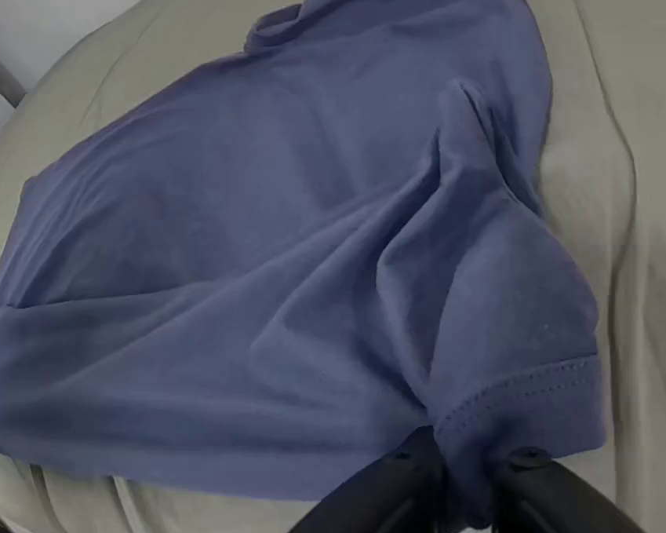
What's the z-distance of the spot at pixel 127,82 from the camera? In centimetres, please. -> 59.4 centimetres
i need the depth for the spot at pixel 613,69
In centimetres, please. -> 19.7 centimetres
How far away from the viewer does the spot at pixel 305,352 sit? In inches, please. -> 7.4 inches
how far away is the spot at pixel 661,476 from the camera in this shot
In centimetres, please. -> 11.4 centimetres
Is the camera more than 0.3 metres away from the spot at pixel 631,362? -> no
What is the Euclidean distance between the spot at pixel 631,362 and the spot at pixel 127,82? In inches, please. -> 27.2 inches
